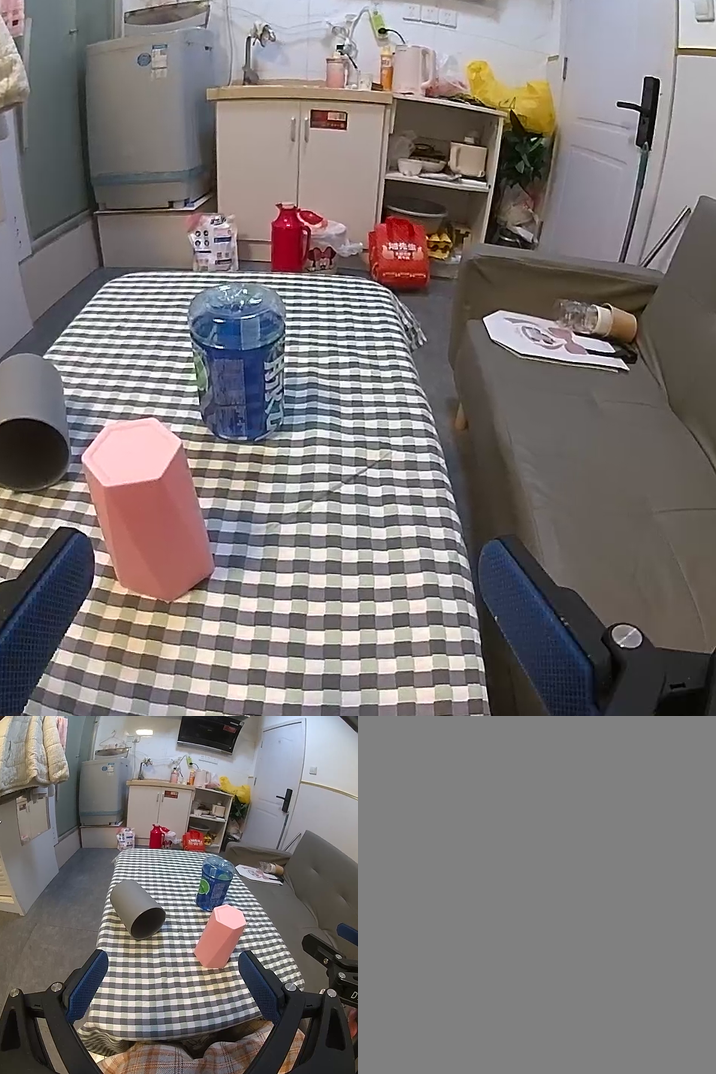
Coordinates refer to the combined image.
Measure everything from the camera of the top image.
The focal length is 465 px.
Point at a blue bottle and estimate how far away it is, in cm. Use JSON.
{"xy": [237, 369], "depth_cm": 32.8}
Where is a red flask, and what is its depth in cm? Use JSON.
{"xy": [287, 237], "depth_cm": 161.4}
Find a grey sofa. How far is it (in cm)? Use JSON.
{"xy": [666, 465], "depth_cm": 62.7}
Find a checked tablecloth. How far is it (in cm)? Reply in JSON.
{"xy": [326, 609], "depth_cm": 25.6}
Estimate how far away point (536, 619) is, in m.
0.075
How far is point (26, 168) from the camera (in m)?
1.391
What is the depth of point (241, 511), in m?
0.317
